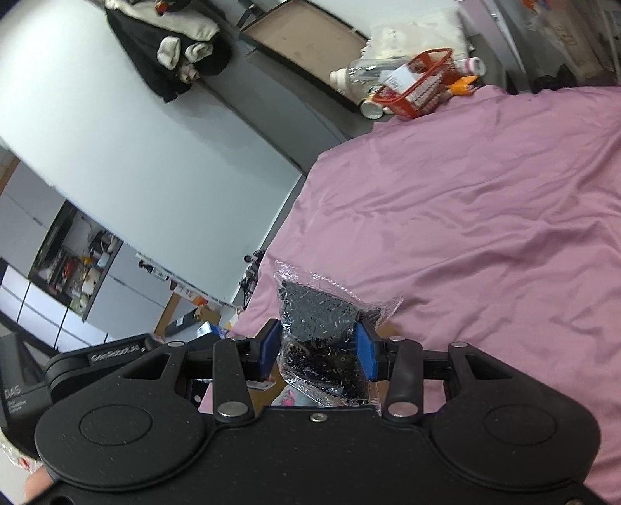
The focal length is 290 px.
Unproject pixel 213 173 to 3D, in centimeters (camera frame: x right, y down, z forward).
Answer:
(-56.0, -44.3, 142.8)

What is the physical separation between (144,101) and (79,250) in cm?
189.0

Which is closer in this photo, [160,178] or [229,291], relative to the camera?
[160,178]

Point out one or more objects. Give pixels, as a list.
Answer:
- cardboard box [384, 334]

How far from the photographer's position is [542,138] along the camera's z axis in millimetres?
273

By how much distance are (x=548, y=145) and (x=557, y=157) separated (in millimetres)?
24

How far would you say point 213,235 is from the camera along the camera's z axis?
146.6cm

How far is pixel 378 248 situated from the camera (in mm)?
411

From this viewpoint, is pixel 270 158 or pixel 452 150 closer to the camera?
pixel 452 150

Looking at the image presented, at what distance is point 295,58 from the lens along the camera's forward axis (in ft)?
2.166

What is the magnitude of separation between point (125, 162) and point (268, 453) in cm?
150.9

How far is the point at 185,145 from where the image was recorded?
4.307 feet

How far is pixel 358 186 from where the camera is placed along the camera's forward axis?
520 mm

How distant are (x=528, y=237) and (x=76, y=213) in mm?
3244

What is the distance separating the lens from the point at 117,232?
1172 millimetres

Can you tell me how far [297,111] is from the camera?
1.300m

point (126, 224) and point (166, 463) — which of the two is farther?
point (126, 224)

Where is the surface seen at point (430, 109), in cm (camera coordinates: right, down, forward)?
(23.1, -30.3, 51.3)
